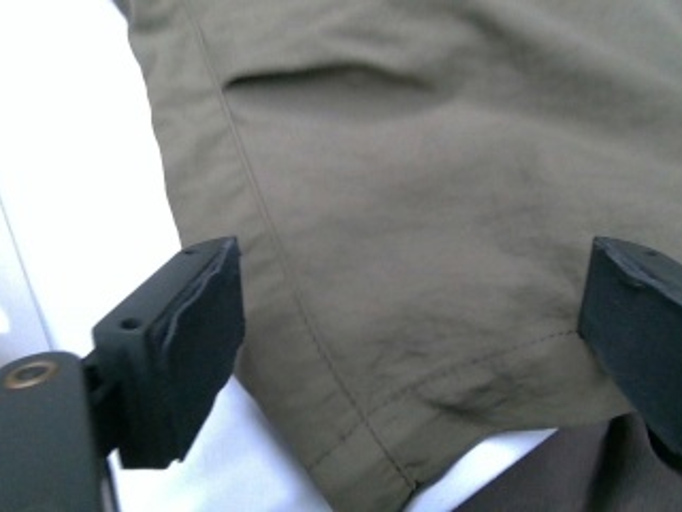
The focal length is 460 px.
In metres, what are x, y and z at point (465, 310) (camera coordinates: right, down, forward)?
(0.031, 0.013, 0.112)

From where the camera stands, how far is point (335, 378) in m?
0.11

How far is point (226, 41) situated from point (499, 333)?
0.11m

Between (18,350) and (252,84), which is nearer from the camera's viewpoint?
(18,350)

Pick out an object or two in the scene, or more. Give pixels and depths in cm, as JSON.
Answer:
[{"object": "olive shorts", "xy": [484, 193], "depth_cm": 12.6}]

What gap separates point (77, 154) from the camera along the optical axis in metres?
0.15

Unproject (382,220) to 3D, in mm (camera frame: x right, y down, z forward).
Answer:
(11, -9, 121)

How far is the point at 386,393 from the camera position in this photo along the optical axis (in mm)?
104

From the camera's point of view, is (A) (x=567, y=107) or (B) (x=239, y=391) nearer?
(B) (x=239, y=391)

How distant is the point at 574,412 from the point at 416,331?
4.3cm

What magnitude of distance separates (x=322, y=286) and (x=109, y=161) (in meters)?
0.08

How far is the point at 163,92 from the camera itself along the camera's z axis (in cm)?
13.9

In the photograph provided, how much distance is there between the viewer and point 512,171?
129 millimetres

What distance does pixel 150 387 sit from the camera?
6.7 centimetres

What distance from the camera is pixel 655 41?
147 millimetres

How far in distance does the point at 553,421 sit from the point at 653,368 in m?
0.04

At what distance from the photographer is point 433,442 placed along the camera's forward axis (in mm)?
102

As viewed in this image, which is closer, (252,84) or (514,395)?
(514,395)
